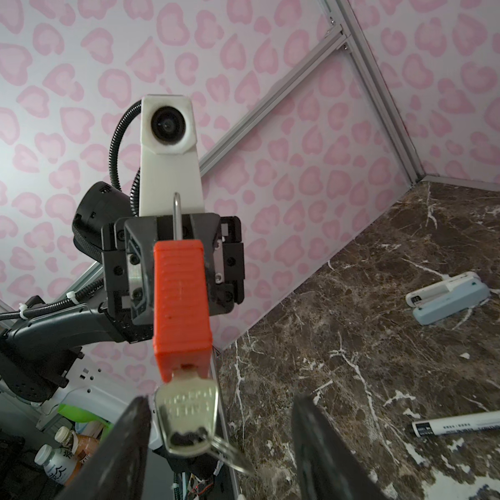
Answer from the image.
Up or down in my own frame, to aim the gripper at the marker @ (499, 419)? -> Down
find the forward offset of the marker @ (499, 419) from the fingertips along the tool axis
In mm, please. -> Around 144 millimeters
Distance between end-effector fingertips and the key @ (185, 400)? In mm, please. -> Around 12 millimeters
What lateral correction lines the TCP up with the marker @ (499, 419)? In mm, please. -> Right 332 millimeters
